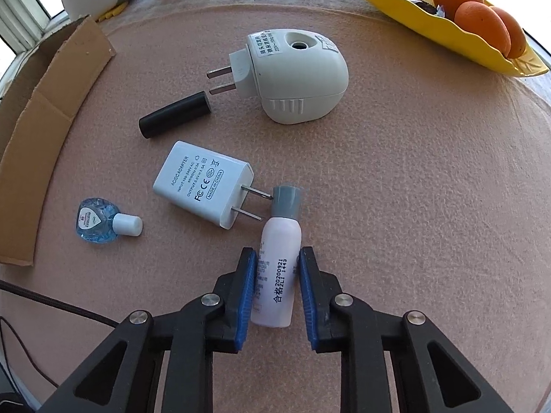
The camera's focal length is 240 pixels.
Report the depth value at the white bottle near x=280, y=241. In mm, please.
111 mm
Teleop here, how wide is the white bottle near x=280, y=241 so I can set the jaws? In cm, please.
1.8 cm
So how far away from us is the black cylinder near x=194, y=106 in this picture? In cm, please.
14.5 cm
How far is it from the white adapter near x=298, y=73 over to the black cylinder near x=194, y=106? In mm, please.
74 mm
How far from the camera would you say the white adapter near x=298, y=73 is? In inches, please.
4.4 in
